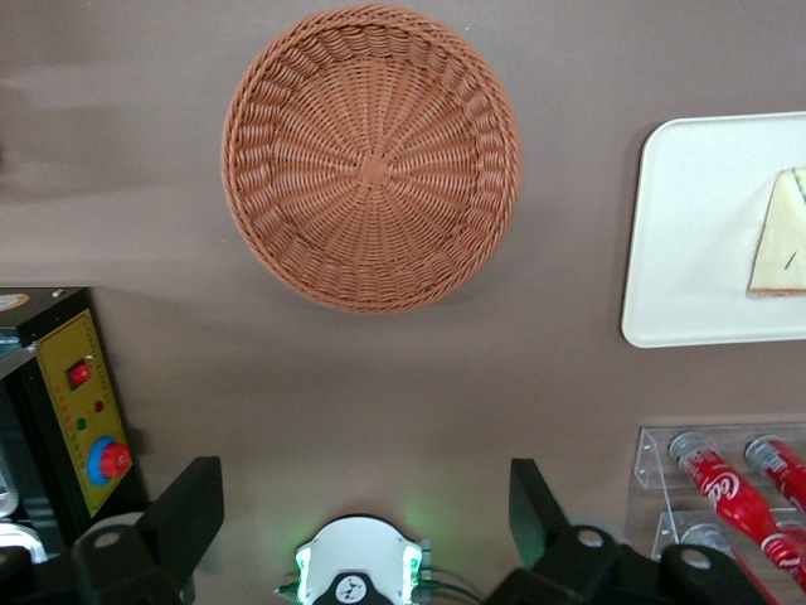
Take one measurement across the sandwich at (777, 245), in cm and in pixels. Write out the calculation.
Physical size ≈ 12.7 cm
Opposite edges: (777, 178), (777, 294)
Size in pixels = 294 - 178 = 116 px
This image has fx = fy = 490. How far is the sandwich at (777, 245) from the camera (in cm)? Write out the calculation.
Distance = focal length * physical size / size in pixels = 490 * 12.7 / 116 = 53.6 cm
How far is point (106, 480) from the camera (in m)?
0.592
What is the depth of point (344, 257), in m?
0.553
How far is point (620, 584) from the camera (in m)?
0.097
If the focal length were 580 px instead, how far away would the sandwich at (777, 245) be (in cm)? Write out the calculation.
Distance = focal length * physical size / size in pixels = 580 * 12.7 / 116 = 63.5 cm
